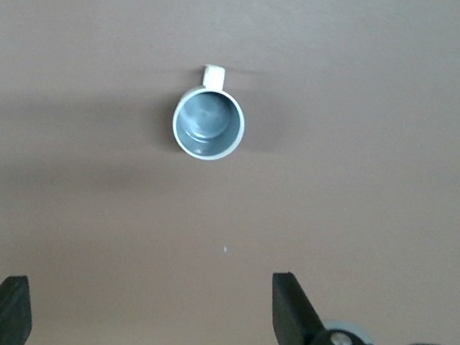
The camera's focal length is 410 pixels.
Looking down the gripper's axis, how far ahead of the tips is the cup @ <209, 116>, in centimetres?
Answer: 41.3 centimetres
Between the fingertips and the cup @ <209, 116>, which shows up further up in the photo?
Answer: the cup @ <209, 116>
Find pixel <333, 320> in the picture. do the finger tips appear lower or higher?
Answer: higher
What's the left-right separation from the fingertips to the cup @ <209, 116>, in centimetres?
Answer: right: 5.6 centimetres
